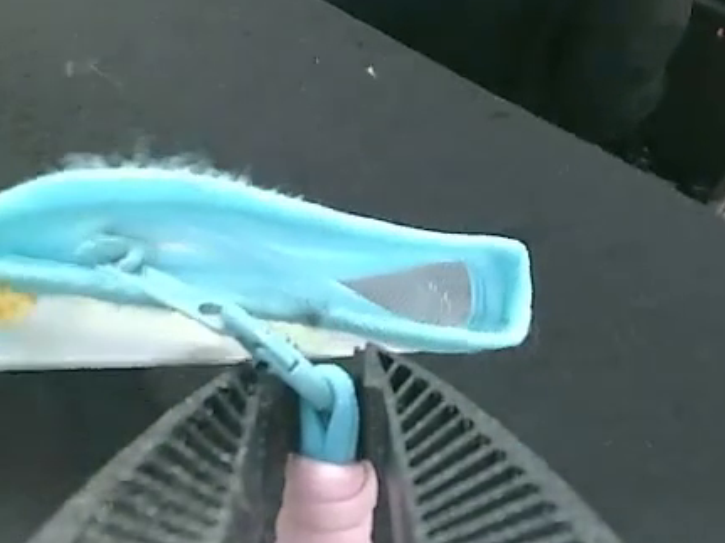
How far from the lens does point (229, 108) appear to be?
427 millimetres

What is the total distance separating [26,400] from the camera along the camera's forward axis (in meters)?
0.300

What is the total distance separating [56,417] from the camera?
0.298 m

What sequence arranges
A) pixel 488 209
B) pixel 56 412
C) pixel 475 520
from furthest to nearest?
pixel 488 209 > pixel 56 412 > pixel 475 520

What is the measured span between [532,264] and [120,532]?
328 mm

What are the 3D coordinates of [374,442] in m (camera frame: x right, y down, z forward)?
(0.002, 0.026, 0.118)

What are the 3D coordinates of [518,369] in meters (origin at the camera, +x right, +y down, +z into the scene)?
(0.072, 0.045, 0.347)

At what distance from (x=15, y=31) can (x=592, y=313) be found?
0.354m

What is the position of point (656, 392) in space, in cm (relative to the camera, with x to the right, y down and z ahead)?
(13.8, 5.7, 35.3)

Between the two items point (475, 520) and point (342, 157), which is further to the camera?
point (342, 157)

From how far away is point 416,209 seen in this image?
403mm

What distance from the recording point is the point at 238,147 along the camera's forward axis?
40.8 centimetres

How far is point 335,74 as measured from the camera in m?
0.465

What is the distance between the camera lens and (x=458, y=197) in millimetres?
415

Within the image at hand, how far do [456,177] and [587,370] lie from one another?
5.26 inches

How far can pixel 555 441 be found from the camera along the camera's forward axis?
0.326 m

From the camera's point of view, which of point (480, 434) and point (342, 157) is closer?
point (480, 434)

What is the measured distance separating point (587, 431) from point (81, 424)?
0.209m

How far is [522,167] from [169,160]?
199 mm

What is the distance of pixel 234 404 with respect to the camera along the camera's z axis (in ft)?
0.373

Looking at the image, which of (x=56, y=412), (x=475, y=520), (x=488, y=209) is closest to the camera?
(x=475, y=520)

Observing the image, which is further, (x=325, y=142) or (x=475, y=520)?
(x=325, y=142)

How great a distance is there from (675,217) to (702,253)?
0.027m
